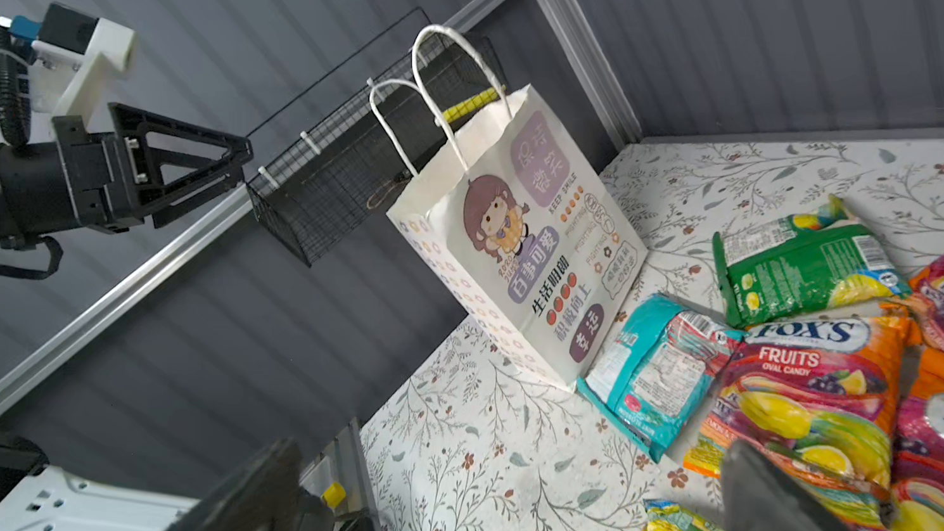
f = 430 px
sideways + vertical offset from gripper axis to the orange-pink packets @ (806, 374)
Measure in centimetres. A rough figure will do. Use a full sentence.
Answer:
In gripper coordinates, pointing the fingers straight at the orange-pink packets @ (806, 374) calls for a shift of 23 cm right and 16 cm down.
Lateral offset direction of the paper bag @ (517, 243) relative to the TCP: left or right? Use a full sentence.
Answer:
For alignment with the paper bag @ (517, 243), the direction of travel is right.
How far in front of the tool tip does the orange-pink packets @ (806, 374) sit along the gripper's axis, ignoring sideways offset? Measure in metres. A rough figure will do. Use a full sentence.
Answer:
Projected onto the approach axis, the distance from the fingertips to the orange-pink packets @ (806, 374) comes to 0.18 m.
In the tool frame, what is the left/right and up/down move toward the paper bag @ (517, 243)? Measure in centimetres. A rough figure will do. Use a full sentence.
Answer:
Aligning the claw with the paper bag @ (517, 243) in the end effector's frame takes 1 cm right and 14 cm down.
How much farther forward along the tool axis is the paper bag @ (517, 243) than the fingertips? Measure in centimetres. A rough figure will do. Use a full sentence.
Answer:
The approach depth from the fingertips to the paper bag @ (517, 243) is about 33 cm.
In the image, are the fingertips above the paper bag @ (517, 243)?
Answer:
No.
